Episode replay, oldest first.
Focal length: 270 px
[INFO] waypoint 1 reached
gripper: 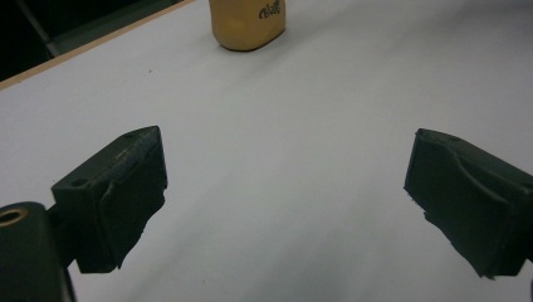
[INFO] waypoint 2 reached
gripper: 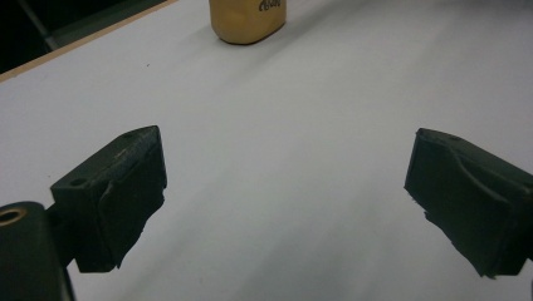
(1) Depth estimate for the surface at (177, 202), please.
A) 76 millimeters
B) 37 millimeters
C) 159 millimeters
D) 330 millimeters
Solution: C
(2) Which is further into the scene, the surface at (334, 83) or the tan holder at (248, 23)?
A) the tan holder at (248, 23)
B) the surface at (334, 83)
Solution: A
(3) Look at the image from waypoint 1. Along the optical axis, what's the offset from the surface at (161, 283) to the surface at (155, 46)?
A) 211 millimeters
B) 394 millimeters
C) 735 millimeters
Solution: A
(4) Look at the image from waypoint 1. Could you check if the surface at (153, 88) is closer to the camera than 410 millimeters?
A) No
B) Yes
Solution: B
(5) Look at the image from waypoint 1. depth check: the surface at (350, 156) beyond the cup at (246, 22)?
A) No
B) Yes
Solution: A
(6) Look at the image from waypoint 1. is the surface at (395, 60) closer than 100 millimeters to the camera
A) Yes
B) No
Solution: B
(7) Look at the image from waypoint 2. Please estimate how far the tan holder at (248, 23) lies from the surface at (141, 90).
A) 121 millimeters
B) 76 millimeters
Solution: A
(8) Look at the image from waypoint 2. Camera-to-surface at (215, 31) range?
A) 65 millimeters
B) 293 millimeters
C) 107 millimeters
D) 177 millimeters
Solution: B
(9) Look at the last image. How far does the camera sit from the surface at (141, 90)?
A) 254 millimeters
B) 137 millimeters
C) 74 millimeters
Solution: A
